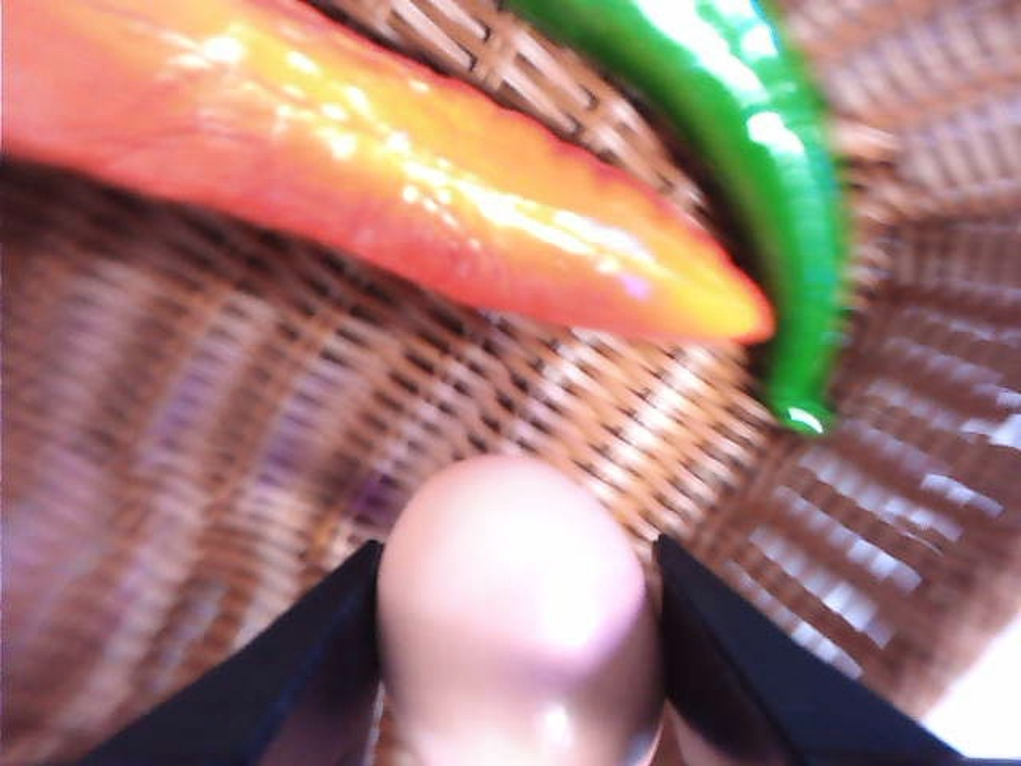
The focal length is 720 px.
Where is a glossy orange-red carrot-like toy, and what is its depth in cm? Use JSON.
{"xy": [383, 158], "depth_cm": 10.8}
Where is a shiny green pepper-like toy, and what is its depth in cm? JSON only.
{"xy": [752, 158], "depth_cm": 12.7}
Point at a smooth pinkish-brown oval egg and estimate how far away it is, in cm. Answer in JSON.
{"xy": [517, 615], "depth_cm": 8.6}
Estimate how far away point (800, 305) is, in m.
0.146
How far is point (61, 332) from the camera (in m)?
0.138
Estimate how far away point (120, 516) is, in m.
0.156
